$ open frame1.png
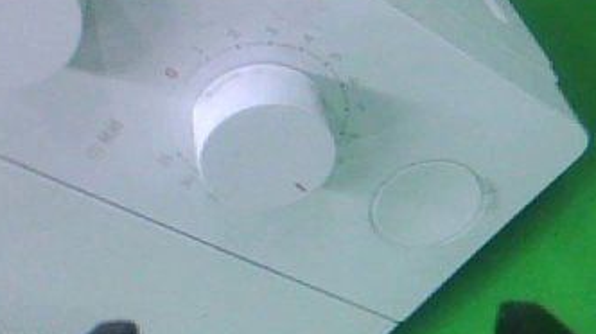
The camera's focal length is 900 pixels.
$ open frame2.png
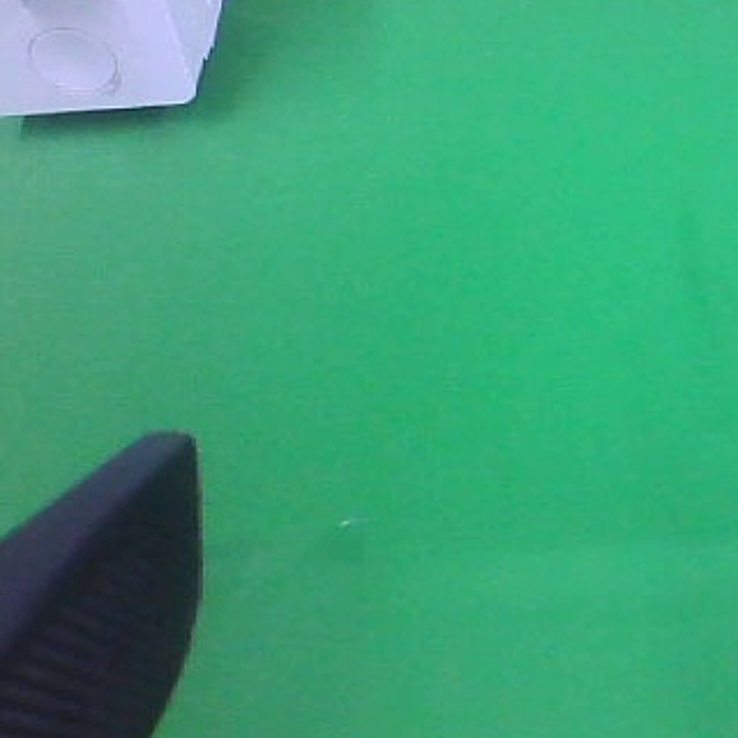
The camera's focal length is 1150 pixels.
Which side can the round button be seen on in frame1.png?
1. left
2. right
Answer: 2
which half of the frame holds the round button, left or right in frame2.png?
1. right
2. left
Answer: 2
